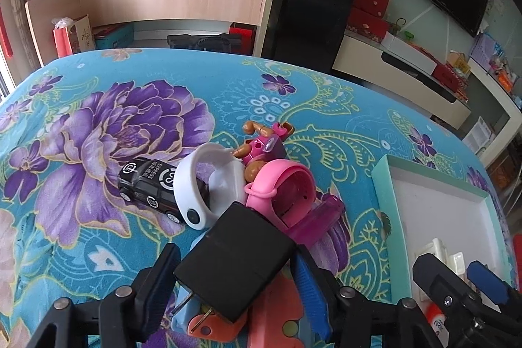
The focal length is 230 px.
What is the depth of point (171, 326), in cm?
11.1
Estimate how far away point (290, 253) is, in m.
0.105
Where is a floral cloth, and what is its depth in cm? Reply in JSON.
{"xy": [67, 149], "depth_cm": 17.8}
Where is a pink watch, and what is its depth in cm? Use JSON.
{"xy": [293, 190], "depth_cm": 15.7}
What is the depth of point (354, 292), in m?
0.071
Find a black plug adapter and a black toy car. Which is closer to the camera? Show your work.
Black plug adapter: at (238, 258), depth: about 10.1 cm
Black toy car: at (146, 182), depth: about 14.6 cm
Compare the depths: 10.1 < 14.6
Closer: black plug adapter
